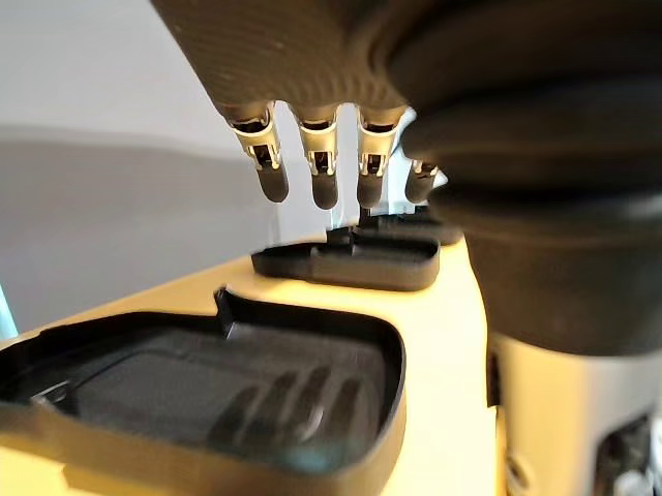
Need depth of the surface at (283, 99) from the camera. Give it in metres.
~0.084 m
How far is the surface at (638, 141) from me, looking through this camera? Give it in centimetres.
~4.3 cm
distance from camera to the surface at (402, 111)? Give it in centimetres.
~11.0 cm
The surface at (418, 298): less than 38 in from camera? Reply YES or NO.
YES
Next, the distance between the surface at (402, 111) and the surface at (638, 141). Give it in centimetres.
~7.8 cm
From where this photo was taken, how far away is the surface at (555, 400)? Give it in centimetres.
~6.4 cm
